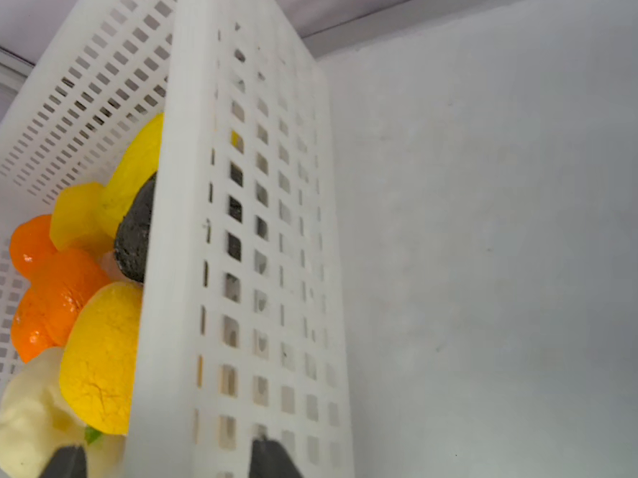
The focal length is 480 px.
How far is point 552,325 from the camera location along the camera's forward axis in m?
0.156

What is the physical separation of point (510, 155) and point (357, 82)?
77mm

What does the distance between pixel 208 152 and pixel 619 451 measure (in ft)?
0.371

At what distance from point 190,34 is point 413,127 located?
0.101 meters

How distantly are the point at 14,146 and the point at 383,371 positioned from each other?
28.1 cm

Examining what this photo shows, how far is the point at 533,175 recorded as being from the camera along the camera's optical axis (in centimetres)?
16.9

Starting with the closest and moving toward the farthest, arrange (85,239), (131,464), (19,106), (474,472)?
(131,464), (474,472), (19,106), (85,239)

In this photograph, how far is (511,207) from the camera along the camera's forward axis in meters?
0.171

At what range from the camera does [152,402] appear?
95 millimetres

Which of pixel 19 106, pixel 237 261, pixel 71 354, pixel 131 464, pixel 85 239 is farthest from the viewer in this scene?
pixel 85 239

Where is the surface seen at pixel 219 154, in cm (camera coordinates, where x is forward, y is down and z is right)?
(13.1, -2.2, -2.7)

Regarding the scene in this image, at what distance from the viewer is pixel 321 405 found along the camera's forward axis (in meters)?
0.167

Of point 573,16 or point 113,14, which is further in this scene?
point 113,14

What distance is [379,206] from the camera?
20.1cm

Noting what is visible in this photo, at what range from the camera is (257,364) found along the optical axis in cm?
13.7

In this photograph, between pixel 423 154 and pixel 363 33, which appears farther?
pixel 363 33

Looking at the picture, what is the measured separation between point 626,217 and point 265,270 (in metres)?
0.091

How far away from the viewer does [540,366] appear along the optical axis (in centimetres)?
15.5

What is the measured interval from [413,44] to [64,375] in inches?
7.68

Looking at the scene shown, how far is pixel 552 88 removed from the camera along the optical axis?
0.567 ft

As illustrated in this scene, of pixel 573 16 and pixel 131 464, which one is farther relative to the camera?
pixel 573 16

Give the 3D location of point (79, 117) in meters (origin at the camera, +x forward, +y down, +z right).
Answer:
(0.274, -0.071, -0.149)

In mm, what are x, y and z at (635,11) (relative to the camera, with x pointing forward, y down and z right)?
(164, -60, 83)
